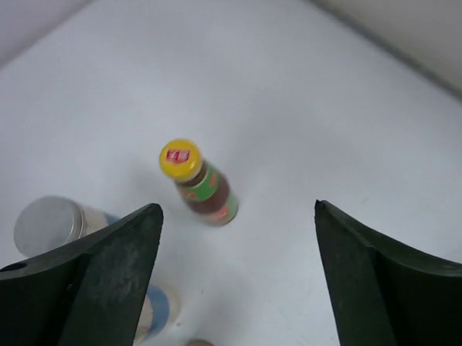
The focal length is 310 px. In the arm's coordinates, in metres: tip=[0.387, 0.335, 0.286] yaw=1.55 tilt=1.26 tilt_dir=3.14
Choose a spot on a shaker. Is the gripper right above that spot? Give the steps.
Shaker: pixel (48, 225)
Spot straight below the gripper: (257, 261)
Offset right in the picture: about -0.182 m
Offset up in the picture: about 0.018 m
Picture right, in the arm's axes = (cos(yaw), sin(yaw)) = (cos(1.55), sin(1.55)) = (0.021, 1.000)
Picture up, in the arm's axes = (-sin(yaw), cos(yaw)) = (-1.000, 0.021)
Move = offset right * picture right + offset up * picture up = -0.182 * (0.021, 1.000) + 0.018 * (-1.000, 0.021) = (-0.022, -0.182) m
New position = tip + move = (0.387, 0.335) + (-0.022, -0.182) = (0.365, 0.153) m
Length of the move = sqrt((-0.022)^2 + (-0.182)^2) = 0.183 m
Lined up (within 0.02 m)? 0.183 >= 0.02, so no
